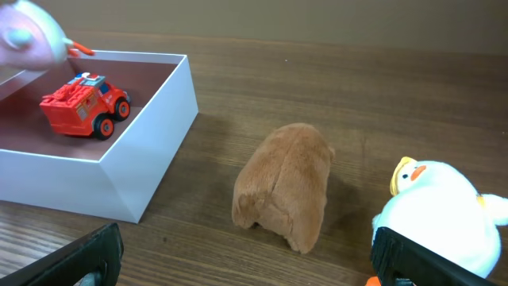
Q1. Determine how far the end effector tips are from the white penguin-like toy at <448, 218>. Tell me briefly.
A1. About 15.2 cm from the white penguin-like toy at <448, 218>.

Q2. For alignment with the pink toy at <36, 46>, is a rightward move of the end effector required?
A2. No.

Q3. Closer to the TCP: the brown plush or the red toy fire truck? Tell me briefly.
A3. My pick is the brown plush.

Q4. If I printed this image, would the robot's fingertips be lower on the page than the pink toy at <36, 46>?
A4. Yes.

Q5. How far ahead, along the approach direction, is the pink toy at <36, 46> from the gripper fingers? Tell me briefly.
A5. About 18.6 cm, forward only.

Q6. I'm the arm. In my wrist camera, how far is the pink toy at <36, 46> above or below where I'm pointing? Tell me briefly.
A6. A correction of 5.3 cm up.

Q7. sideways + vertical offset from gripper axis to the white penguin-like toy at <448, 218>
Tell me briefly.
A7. Move 13.1 cm right and 4.5 cm down.

